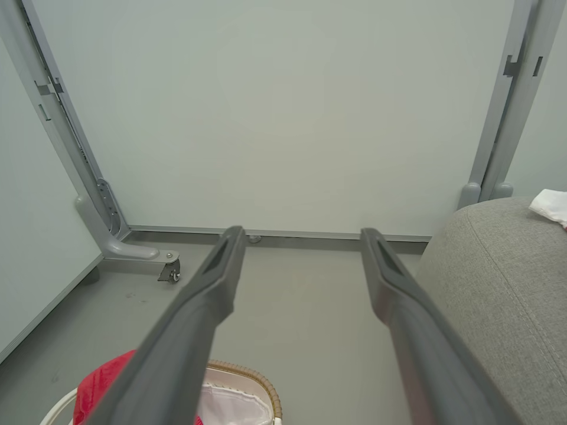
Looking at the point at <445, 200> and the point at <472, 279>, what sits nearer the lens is the point at <472, 279>.
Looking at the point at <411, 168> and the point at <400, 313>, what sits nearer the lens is the point at <400, 313>.
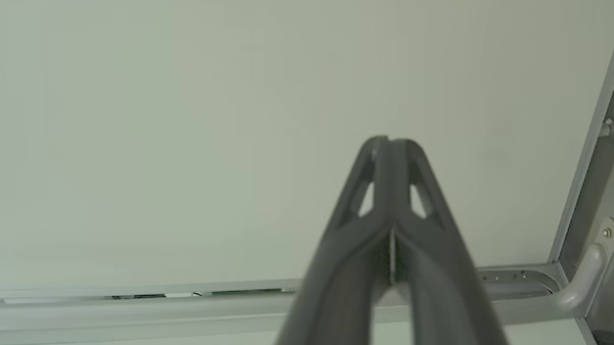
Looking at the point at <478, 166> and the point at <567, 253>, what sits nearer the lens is the point at <478, 166>.
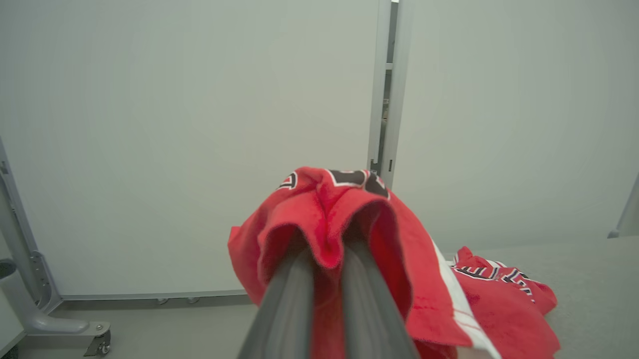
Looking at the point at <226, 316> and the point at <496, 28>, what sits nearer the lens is the point at <496, 28>.
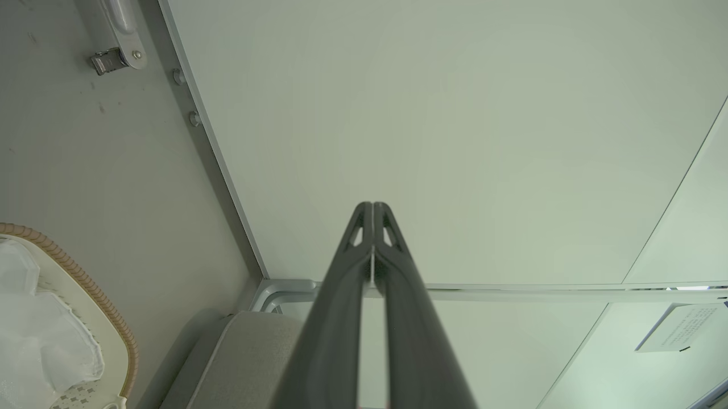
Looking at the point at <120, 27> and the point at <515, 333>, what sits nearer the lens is the point at <120, 27>.
